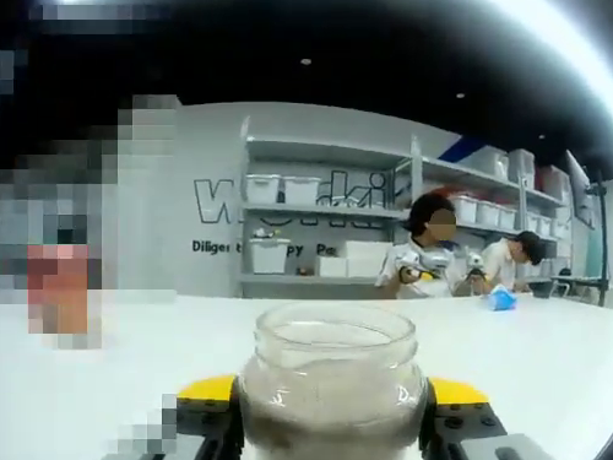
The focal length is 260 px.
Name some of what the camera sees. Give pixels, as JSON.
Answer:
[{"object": "clear glass jar", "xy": [331, 402]}, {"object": "table", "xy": [578, 358]}]

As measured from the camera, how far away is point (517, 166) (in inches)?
92.84

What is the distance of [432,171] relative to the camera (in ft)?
7.853

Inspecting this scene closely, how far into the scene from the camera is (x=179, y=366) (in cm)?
33.5

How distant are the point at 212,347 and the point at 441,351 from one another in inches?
17.37

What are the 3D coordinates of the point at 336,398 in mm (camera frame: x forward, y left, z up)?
(66, -8, -50)

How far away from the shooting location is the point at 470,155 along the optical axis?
2.904 meters

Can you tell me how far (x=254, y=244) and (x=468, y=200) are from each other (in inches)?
81.06

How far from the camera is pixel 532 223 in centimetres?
229.4

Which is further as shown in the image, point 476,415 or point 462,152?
point 462,152

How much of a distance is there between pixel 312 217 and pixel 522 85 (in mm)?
2675

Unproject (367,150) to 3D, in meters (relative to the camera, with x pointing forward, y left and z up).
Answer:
(2.170, -0.517, 0.711)

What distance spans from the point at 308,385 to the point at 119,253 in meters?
2.867

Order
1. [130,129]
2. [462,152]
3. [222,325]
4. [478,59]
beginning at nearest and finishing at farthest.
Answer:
[222,325] → [478,59] → [130,129] → [462,152]

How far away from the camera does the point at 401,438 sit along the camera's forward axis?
2.67 inches

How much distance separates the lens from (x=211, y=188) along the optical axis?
258.9cm

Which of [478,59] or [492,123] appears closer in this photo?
[478,59]

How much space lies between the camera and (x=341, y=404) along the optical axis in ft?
0.213
